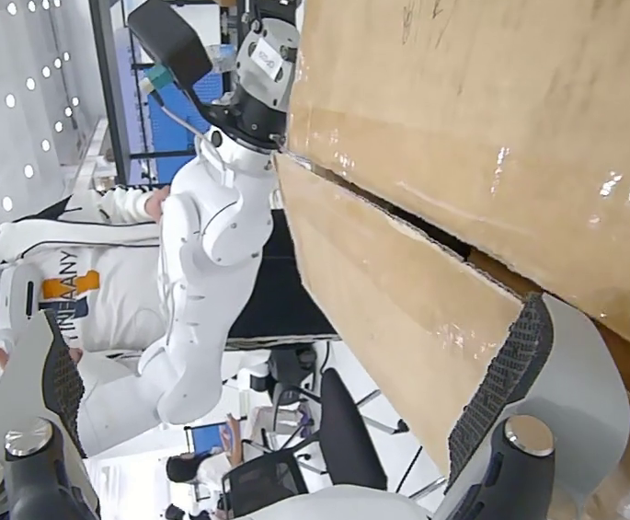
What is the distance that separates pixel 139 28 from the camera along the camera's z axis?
30.3 centimetres

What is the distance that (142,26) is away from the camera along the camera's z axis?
0.304 m

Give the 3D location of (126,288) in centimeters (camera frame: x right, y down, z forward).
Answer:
(-40.1, 5.9, 88.5)

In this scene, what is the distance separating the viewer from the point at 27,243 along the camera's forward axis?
856 millimetres

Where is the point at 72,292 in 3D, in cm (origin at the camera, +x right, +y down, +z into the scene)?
(-49.9, 6.5, 85.1)

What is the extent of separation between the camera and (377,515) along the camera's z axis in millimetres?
473

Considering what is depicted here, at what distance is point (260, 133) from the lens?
0.383 metres

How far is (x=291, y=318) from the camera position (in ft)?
3.606

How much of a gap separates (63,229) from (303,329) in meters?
0.582

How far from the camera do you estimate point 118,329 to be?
34.87 inches

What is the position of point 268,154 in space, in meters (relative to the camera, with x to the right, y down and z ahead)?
(-0.047, -0.094, 0.397)

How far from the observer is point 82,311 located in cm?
85.9

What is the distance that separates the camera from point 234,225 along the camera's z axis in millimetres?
420
